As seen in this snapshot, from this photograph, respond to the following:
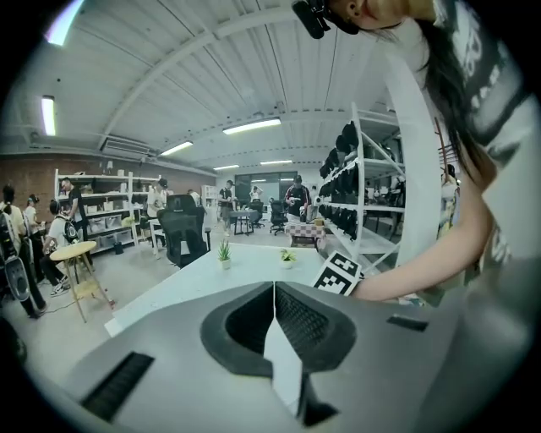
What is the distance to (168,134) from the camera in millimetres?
2547

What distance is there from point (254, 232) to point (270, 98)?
361.3 cm

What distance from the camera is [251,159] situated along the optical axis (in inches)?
188.50

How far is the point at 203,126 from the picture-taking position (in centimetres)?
255.4

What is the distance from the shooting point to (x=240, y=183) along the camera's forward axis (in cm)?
512.2

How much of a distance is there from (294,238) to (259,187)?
3220 millimetres

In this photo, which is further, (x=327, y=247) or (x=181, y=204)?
(x=327, y=247)

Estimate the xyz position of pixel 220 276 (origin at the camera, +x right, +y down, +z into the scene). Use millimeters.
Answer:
(-211, 248, 484)

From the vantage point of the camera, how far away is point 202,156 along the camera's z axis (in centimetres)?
449.0

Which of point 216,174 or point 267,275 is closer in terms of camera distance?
point 267,275

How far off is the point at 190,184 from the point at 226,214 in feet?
9.27

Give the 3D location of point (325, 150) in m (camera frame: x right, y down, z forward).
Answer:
(1.993, -2.425, 4.085)

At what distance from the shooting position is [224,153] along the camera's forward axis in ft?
14.66

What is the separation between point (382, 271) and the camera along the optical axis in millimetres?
1262

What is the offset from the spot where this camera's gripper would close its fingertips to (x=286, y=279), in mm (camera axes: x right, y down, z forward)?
(53, 194, 363)

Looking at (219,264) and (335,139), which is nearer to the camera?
(219,264)

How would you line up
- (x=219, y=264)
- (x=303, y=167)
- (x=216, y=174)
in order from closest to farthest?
(x=219, y=264) < (x=303, y=167) < (x=216, y=174)

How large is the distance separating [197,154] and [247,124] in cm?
322.5

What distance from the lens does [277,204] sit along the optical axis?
419.3 cm

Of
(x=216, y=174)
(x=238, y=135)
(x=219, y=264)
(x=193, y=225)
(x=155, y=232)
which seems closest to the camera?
(x=219, y=264)

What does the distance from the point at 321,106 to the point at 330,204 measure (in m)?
1.99

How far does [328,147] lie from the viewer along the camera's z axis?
390.3cm

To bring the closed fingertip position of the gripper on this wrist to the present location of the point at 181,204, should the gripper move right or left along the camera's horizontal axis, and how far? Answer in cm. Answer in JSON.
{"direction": "left", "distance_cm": 96.6}

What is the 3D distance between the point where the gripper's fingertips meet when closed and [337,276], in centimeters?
14.1

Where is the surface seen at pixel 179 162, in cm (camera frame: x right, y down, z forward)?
(-367.8, -219.7, 427.6)

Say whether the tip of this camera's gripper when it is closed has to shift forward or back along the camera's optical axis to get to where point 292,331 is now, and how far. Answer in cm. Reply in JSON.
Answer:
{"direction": "back", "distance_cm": 3.9}

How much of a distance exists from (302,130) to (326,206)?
2.25 meters
